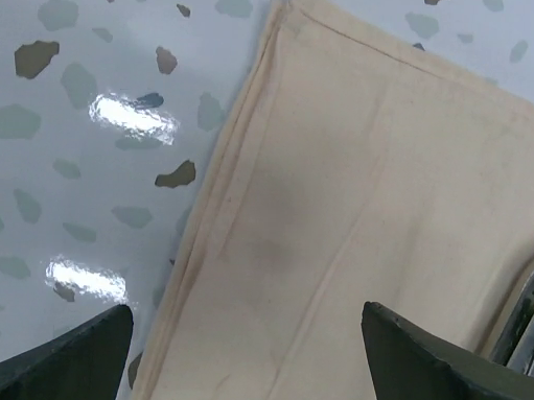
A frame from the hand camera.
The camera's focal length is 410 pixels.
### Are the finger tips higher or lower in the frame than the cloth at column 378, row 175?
lower

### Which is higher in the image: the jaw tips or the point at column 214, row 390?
the jaw tips

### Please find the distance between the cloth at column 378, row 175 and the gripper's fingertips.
3.8 inches

